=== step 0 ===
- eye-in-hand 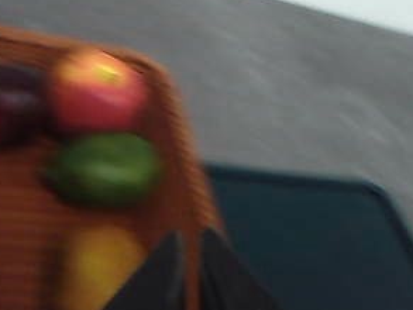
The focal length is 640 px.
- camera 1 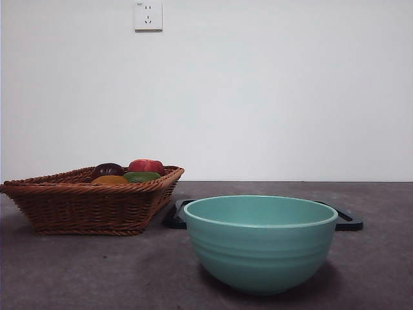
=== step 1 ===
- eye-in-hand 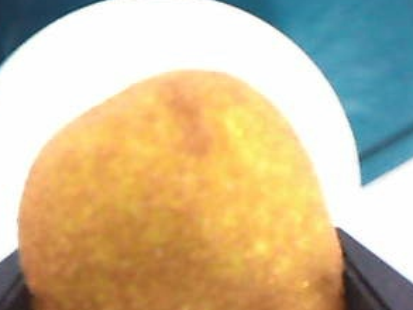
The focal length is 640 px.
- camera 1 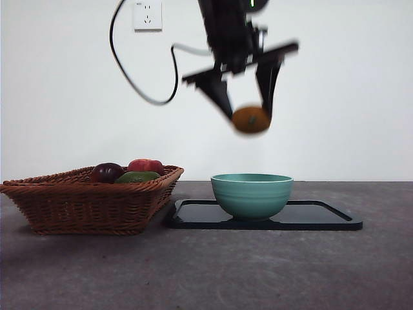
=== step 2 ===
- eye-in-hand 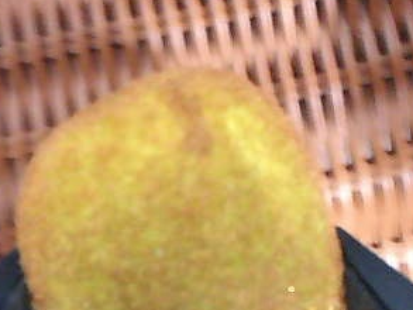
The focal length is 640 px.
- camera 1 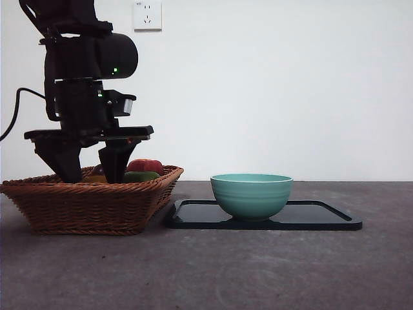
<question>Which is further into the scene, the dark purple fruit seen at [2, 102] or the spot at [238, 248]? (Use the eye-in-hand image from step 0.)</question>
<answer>The spot at [238, 248].</answer>
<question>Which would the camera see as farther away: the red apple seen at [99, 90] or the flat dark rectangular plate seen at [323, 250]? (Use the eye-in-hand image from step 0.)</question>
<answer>The flat dark rectangular plate.</answer>
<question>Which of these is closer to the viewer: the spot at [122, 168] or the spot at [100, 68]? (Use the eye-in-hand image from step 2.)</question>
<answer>The spot at [122, 168].</answer>
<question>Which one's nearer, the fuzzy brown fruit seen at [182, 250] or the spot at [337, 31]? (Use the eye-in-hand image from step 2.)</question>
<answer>The fuzzy brown fruit seen at [182, 250].</answer>
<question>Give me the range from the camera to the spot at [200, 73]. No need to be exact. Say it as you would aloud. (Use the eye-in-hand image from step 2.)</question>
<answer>Four inches.</answer>
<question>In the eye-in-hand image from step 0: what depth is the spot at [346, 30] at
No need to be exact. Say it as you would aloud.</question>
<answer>Thirty-seven inches.</answer>
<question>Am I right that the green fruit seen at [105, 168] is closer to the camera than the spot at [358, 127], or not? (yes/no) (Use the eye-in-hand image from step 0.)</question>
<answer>Yes.</answer>
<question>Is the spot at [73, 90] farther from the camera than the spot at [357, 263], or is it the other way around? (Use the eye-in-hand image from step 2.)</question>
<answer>The spot at [73, 90].</answer>
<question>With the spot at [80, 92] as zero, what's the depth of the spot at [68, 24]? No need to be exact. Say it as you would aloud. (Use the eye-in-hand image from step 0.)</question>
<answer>Seven inches.</answer>
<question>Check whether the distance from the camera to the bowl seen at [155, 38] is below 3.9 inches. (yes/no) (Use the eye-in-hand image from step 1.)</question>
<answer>No.</answer>
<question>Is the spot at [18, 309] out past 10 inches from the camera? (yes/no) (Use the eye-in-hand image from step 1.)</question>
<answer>No.</answer>
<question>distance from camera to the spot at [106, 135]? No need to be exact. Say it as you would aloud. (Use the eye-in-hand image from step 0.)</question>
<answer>Eighteen inches.</answer>
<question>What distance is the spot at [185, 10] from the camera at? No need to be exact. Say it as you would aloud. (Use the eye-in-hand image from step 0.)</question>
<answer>Thirty-one inches.</answer>
